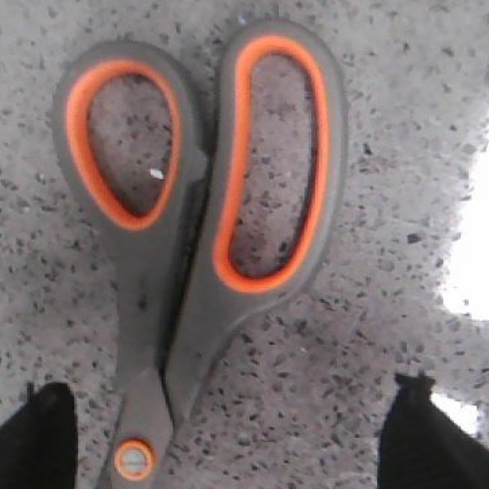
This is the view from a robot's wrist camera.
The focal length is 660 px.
- the scissors at pixel (185,298) axial distance ahead of gripper (centimeters): 6.4
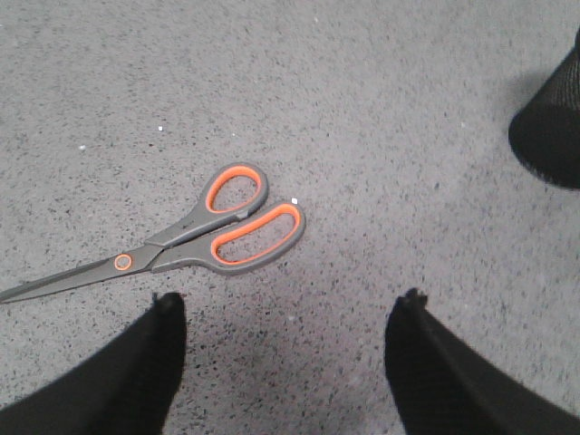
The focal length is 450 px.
- the scissors at pixel (190,242) axial distance ahead of gripper (centimeters): 17.0
